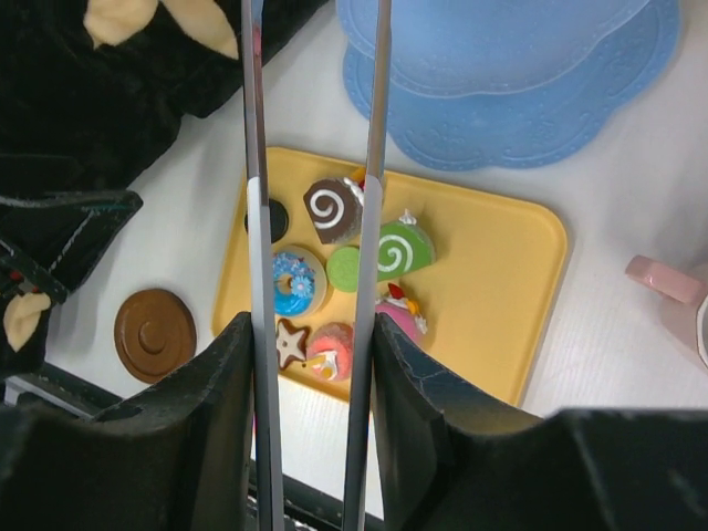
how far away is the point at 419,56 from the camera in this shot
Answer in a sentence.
The camera is separated from the point at 419,56 by 32.7 cm.
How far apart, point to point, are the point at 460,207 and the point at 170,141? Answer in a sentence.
The point at 170,141 lies at a distance from the point at 460,207 of about 29.4 cm.
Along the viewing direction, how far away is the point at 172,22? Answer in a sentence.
The distance between the camera and the point at 172,22 comes out to 38.3 cm.
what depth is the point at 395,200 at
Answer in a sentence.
In camera coordinates, the point at 395,200 has a depth of 44.5 cm.
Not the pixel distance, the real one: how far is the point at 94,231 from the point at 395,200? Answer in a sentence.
The point at 94,231 and the point at 395,200 are 25.6 cm apart.
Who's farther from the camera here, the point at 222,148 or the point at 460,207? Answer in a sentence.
Between the point at 222,148 and the point at 460,207, the object deeper in the scene is the point at 222,148.
